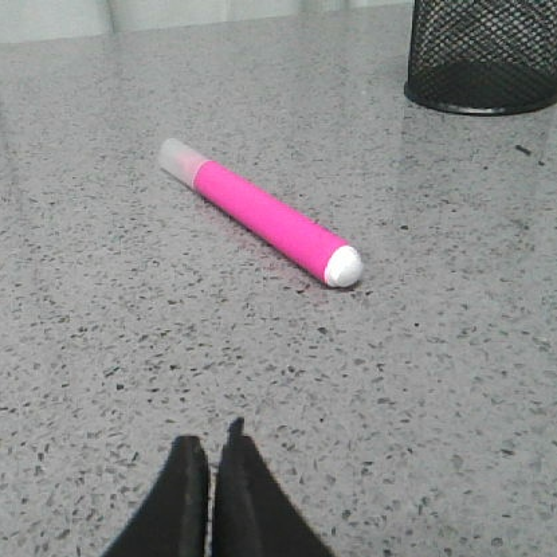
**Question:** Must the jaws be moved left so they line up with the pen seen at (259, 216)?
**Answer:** No

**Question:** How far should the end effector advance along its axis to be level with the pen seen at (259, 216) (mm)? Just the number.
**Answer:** 154

